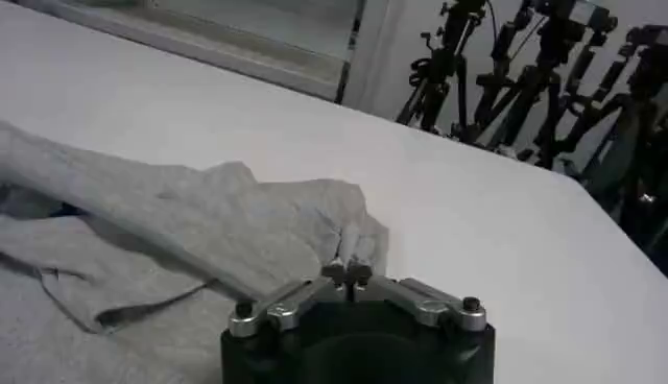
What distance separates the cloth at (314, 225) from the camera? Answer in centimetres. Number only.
27.3
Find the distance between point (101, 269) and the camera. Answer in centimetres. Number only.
20.2
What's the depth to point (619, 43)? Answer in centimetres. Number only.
110.9
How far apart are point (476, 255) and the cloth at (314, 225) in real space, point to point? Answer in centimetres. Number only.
14.7
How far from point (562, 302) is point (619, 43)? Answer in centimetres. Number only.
125.4
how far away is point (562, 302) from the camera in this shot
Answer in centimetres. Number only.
27.7
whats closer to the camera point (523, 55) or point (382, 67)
point (523, 55)
